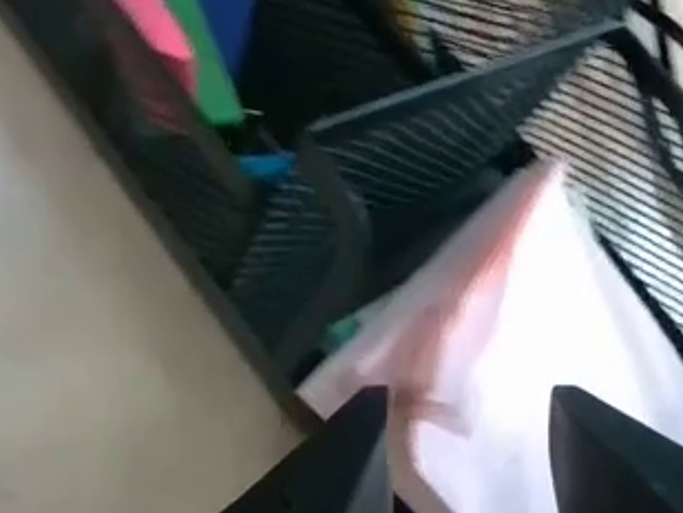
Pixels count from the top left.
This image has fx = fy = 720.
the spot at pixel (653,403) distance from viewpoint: 6.2in
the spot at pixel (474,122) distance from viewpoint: 5.9in
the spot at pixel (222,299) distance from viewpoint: 5.5in
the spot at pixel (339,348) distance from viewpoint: 5.0in
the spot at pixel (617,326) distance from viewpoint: 6.3in
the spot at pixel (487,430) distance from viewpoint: 4.8in
